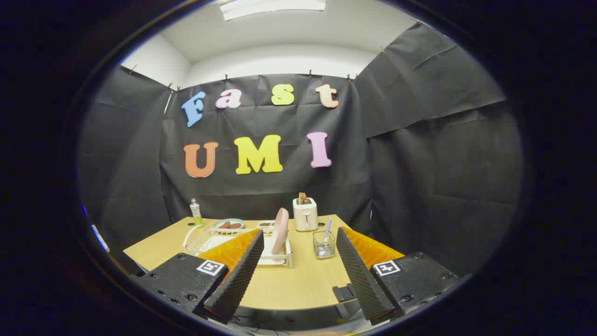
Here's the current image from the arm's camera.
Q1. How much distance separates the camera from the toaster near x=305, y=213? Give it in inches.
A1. It's 29.2 in away.

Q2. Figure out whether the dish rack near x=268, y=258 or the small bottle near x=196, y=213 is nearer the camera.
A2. Should be the dish rack.

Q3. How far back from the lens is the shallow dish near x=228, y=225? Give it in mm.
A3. It's about 762 mm away.

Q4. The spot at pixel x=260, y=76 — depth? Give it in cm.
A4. Estimated at 104.7 cm.

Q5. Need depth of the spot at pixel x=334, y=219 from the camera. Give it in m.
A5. I'd estimate 0.860 m.

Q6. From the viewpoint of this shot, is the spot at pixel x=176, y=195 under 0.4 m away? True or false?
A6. false

